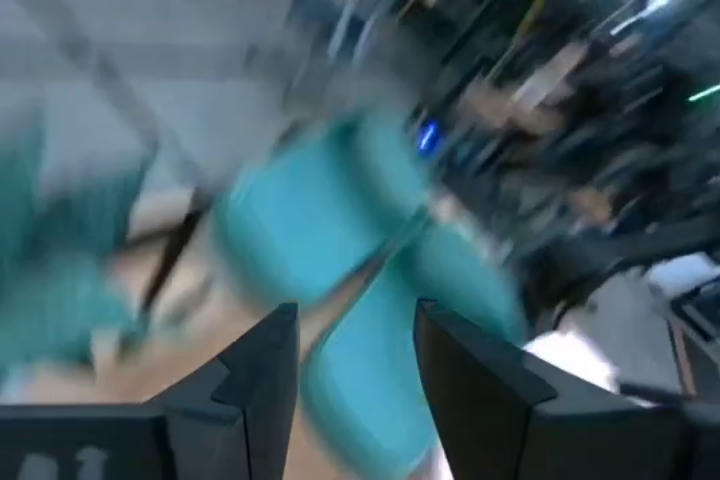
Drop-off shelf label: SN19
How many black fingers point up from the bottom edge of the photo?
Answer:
Two fingers
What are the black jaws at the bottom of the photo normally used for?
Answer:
Gripping and picking up objects
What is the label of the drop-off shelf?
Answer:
The drop-off shelf label is SN19.
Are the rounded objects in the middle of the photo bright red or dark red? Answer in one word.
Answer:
Teal
